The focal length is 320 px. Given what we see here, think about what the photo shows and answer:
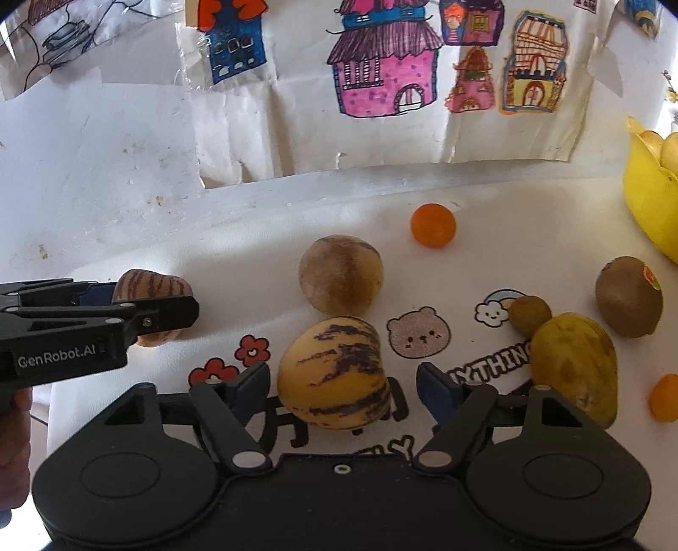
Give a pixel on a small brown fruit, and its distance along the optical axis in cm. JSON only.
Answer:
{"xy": [530, 315], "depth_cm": 16.8}

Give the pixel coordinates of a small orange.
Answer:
(665, 399)

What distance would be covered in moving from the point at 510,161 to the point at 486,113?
72 mm

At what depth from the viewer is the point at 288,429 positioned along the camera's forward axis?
15.2cm

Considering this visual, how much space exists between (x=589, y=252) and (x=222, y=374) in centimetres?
31.1

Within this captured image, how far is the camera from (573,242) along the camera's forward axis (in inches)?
9.06

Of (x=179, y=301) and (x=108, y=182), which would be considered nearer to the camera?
(x=179, y=301)

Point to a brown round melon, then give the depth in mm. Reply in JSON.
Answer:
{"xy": [341, 274], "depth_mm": 167}

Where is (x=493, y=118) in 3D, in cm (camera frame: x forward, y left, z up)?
(21.5, -12.7, 14.6)

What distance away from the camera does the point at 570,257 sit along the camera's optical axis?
21.9cm

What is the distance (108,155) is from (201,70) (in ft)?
0.314

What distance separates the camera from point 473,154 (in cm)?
24.0

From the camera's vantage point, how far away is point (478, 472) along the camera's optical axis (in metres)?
0.049

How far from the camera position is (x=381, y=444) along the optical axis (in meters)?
0.147

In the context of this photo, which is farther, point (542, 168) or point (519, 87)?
point (542, 168)

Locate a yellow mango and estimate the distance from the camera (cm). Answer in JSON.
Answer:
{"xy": [572, 365], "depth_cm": 12.0}

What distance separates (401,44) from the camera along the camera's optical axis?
0.162 m

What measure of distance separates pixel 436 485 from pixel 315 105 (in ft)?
0.709

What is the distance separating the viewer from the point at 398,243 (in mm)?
229

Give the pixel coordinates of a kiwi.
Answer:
[628, 297]

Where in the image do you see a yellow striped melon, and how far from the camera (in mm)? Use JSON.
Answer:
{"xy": [335, 375], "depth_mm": 122}

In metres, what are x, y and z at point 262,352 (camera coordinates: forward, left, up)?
(0.180, 0.047, -0.035)

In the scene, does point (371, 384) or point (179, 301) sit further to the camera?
point (179, 301)
